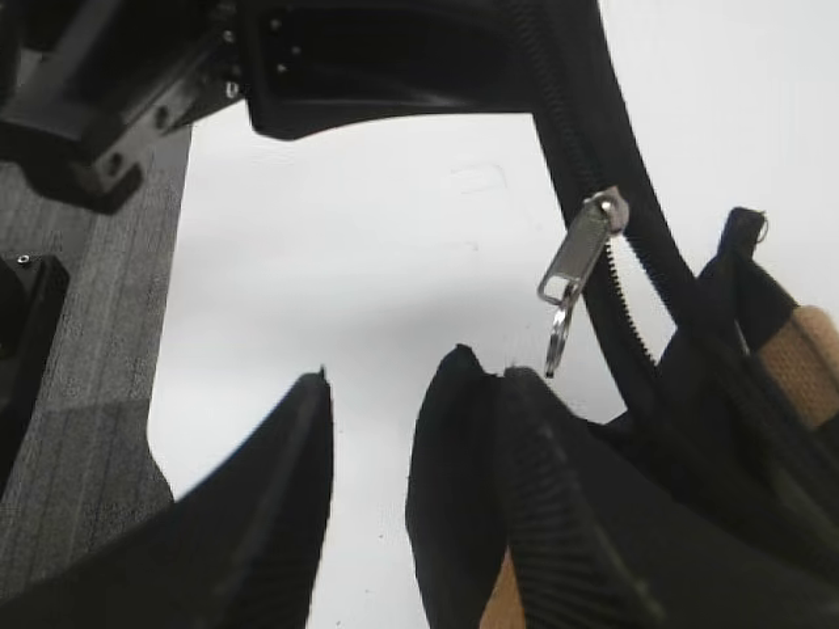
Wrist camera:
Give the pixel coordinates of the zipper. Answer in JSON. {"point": [577, 262]}
